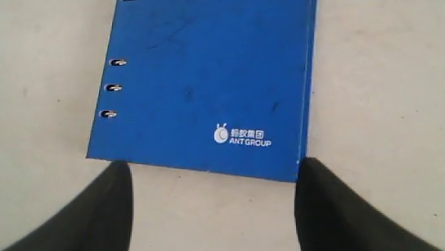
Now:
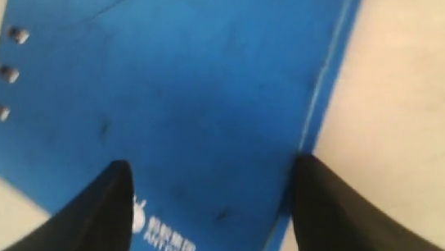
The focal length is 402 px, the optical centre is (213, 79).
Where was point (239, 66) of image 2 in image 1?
[255, 40]
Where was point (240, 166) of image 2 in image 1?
[264, 86]
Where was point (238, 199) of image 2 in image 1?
[265, 102]
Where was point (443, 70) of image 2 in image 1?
[350, 28]
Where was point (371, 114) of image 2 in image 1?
[323, 56]
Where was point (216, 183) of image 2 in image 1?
[252, 98]
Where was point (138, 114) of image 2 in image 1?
[201, 79]
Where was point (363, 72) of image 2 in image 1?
[315, 39]
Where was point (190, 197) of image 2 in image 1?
[238, 110]
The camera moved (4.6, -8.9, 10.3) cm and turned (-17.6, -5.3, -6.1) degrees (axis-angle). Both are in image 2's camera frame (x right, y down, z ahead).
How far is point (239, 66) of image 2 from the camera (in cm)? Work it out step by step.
Same point in image 1: (255, 40)
Lens distortion: small
With the camera's turn undone = (255, 40) rotated by (17.6, 5.3, 6.1) degrees = (310, -87)
Disparity in y = -87 - 66 = -153 px
Pixels from centre = -87 - 79 = -166 px
Depth = (focal length * move down - pixels from centre * move ahead) / disparity = (402 * (-8.9) - (-166) * 10.3) / (-153) = (-3577.8 - (-1709.8)) / (-153) = -1868 / (-153) = 12.2 cm
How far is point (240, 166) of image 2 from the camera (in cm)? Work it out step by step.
Same point in image 1: (264, 86)
Lens distortion: small
With the camera's turn undone = (264, 86) rotated by (17.6, 5.3, 6.1) degrees = (311, -34)
Disparity in y = -34 - 166 = -200 px
Pixels from centre = -34 - 79 = -113 px
Depth = (focal length * move down - pixels from centre * move ahead) / disparity = (402 * (-8.9) - (-113) * 10.3) / (-200) = (-3577.8 - (-1163.9)) / (-200) = -2413.9 / (-200) = 12.1 cm
